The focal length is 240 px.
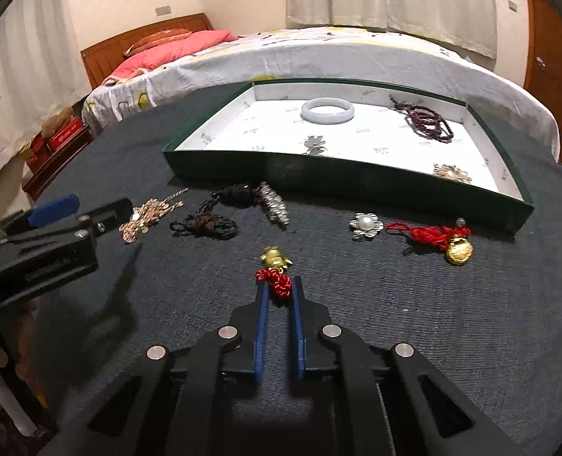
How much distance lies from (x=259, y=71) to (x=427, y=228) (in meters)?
0.591

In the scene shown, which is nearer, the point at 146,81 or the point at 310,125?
the point at 310,125

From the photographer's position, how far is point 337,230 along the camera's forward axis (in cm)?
15.3

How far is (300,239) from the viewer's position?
0.501 feet

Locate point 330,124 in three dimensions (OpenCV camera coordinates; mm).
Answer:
(57, -119, 248)

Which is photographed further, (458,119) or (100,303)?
(458,119)

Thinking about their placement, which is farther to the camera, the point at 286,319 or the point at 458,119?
the point at 458,119

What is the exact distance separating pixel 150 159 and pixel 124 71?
1238mm

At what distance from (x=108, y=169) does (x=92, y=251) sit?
0.291 metres

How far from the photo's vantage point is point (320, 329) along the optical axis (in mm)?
80

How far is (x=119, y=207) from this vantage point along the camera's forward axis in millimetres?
131

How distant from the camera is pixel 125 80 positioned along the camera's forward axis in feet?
2.769

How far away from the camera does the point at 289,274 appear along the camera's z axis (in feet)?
0.452

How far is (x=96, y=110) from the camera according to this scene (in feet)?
2.767

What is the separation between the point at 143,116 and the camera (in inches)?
16.57

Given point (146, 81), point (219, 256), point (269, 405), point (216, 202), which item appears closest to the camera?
point (269, 405)

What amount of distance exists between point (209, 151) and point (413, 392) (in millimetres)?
196

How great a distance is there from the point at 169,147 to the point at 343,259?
190mm

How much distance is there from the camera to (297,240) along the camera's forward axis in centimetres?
15.3

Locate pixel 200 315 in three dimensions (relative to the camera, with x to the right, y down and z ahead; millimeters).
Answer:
(-48, 52, 127)

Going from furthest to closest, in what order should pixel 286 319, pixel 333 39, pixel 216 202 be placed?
pixel 333 39
pixel 216 202
pixel 286 319

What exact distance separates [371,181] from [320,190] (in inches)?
1.52

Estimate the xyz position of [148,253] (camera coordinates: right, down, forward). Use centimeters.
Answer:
(-10.5, 2.0, 16.3)
